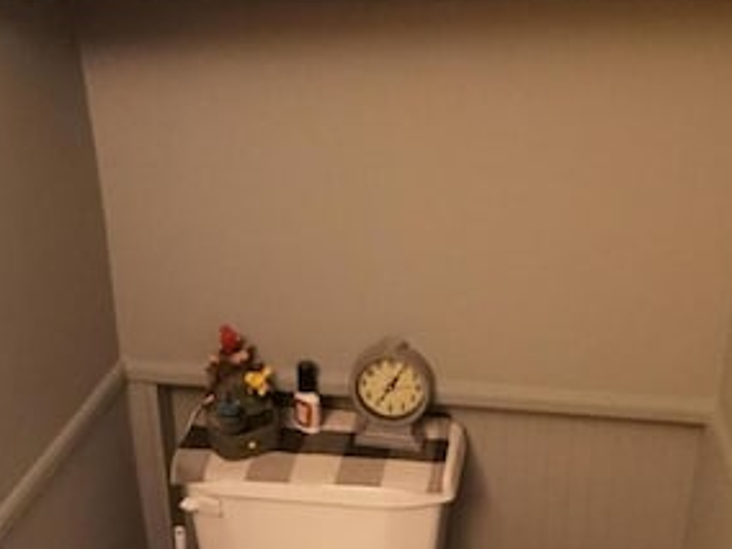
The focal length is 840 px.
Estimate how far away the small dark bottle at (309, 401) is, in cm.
149.0
